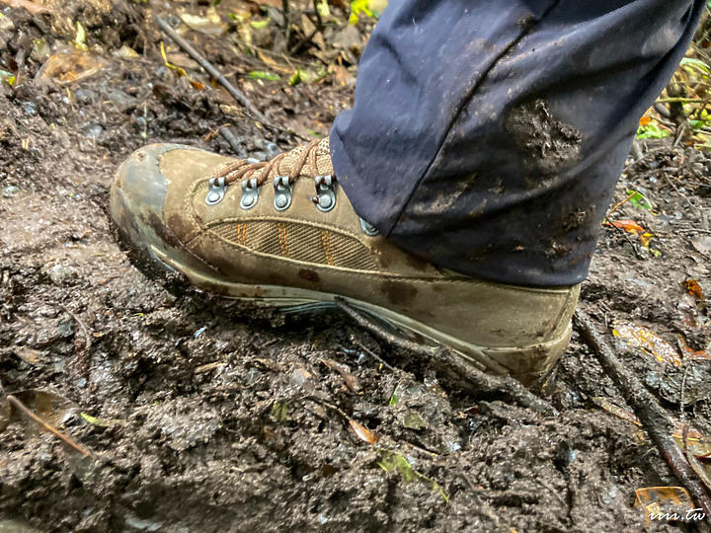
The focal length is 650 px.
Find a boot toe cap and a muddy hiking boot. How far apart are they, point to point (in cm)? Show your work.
Boot toe cap: pixel (142, 199), depth ≈ 40.8 cm
Muddy hiking boot: pixel (320, 254), depth ≈ 37.9 cm
Difference in the image plane ≈ 11.9 cm
Depth difference = 40.8 - 37.9 = 2.9 cm
Straight-line distance = √(difference in the image plane² + depth difference²) = √(11.9² + 2.9²) = 12.2 cm
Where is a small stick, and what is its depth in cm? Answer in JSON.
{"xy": [454, 366], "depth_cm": 36.8}
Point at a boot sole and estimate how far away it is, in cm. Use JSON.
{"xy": [390, 317], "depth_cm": 38.3}
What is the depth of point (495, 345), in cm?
36.8
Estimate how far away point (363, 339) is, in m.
0.399
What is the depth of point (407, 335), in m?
0.383
